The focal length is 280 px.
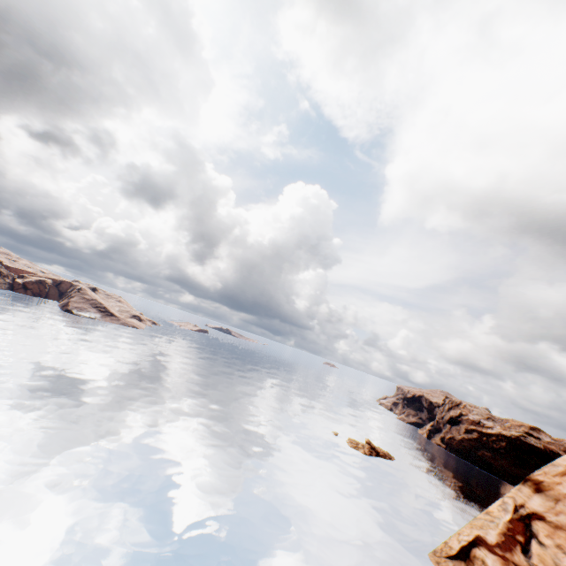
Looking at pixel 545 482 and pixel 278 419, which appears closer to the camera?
pixel 545 482

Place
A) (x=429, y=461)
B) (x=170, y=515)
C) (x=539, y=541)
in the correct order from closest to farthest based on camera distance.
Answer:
(x=170, y=515) < (x=539, y=541) < (x=429, y=461)

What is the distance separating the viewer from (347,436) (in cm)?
6638

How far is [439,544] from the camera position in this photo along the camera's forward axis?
112 ft

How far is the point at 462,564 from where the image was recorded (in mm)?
29203

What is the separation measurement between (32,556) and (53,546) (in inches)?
48.5

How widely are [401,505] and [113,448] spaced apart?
39.6 m

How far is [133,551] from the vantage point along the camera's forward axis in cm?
2044

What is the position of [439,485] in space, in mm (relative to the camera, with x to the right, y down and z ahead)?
(30248, 38939, 54531)

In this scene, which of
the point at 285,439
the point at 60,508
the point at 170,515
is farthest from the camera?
the point at 285,439

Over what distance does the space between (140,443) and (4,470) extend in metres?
12.9

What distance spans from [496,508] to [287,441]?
30.0 m

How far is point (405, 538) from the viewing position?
33.2 metres

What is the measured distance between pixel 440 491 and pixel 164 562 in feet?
170

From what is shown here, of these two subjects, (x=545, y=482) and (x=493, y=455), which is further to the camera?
(x=493, y=455)

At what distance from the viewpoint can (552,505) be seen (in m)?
31.9

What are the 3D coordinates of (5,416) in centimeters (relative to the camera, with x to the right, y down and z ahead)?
(-3042, 1470, 3105)

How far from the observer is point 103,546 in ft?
65.6

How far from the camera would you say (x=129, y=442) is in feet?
112

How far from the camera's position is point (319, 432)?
62.1 meters

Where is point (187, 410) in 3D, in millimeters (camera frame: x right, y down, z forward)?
(-16900, 22508, 49844)

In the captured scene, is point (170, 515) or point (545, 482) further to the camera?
point (545, 482)

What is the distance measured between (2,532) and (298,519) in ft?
81.2
